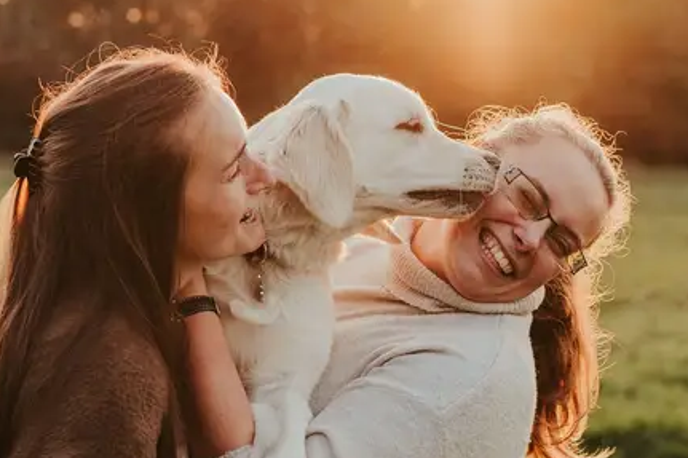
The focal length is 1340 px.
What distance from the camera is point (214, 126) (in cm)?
209

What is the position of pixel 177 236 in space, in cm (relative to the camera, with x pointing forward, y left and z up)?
(207, 26, -1)

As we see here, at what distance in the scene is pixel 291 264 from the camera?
2754 mm

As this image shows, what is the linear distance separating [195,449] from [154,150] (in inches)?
19.5

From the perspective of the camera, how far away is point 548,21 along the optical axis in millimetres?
35362

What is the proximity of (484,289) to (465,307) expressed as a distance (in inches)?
2.6

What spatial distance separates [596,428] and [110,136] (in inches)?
231

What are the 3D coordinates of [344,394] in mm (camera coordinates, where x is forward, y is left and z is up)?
(2261, 0, -281)

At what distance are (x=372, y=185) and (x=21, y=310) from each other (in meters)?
1.19

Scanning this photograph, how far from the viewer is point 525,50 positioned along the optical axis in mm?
33585

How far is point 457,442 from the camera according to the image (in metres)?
2.16

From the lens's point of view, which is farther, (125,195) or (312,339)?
(312,339)

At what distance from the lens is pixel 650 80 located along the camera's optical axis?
114 ft

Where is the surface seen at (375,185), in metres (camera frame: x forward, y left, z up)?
(3.00, -0.07, 0.10)

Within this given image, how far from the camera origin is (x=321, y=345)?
2570 millimetres

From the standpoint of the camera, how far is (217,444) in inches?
84.0

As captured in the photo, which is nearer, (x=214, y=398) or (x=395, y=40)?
(x=214, y=398)

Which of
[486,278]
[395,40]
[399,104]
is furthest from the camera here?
[395,40]

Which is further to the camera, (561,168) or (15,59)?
(15,59)

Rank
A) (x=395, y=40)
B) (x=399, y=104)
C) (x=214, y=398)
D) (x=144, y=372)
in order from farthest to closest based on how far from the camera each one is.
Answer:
(x=395, y=40)
(x=399, y=104)
(x=214, y=398)
(x=144, y=372)

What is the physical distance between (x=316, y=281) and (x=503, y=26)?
108 feet

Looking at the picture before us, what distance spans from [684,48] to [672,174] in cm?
483

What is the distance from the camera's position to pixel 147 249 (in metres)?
2.01
